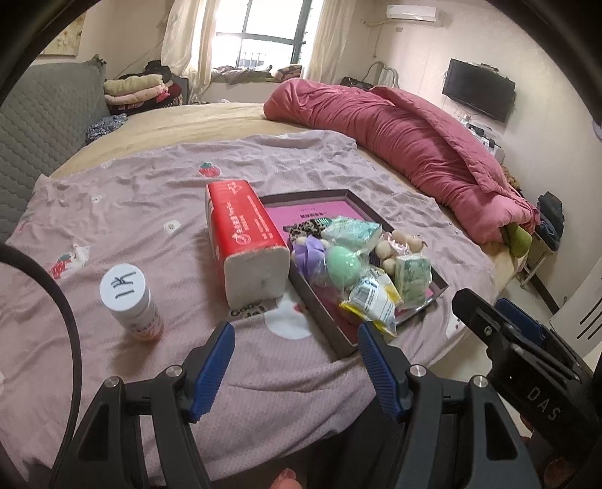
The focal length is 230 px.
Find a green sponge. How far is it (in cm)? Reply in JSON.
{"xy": [342, 266], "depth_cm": 27.2}
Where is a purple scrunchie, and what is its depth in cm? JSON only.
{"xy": [312, 251], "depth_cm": 29.2}
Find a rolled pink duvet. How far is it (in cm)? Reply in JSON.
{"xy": [406, 138], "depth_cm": 68.8}
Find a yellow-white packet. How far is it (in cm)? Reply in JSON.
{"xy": [374, 300], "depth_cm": 24.0}
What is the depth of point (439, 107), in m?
1.796
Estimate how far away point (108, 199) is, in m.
0.393
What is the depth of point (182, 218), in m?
0.387
